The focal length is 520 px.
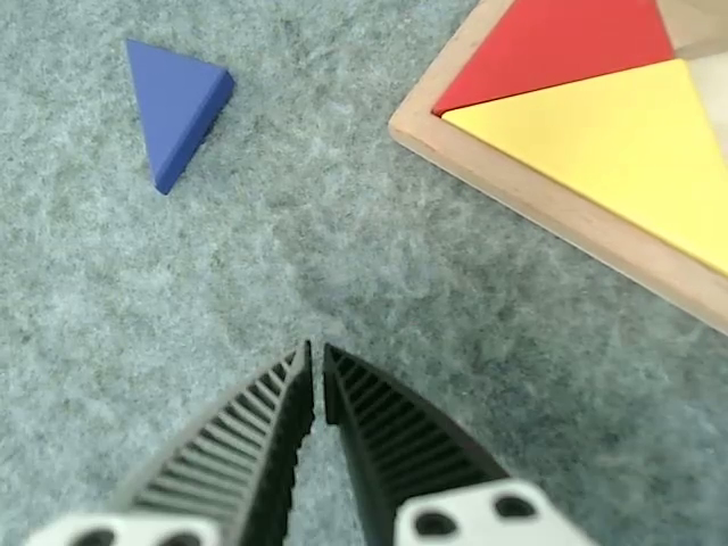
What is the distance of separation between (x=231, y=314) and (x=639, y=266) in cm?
12.3

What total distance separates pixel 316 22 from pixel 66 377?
15.3cm

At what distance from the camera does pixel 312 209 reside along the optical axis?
6.76 inches

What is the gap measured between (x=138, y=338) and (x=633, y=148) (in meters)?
0.17

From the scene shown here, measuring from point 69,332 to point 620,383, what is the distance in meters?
0.18

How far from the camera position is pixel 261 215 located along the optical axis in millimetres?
176

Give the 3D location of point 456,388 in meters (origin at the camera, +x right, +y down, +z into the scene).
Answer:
(0.030, 0.033, 0.151)

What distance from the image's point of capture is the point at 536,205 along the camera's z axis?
144 millimetres

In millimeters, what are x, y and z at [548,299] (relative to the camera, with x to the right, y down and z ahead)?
(56, 7, 149)

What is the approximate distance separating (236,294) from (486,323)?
82mm

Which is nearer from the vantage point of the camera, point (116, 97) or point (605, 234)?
point (605, 234)

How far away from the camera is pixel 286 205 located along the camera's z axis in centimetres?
17.4

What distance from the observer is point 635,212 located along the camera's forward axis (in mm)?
138

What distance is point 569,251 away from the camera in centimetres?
14.9

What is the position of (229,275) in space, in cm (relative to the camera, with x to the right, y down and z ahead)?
(-4.3, 0.1, 17.5)

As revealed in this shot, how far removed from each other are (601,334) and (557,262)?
23 millimetres

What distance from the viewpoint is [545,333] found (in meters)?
0.15

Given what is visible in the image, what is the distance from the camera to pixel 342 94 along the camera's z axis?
177 millimetres

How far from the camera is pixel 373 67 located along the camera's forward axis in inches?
6.93
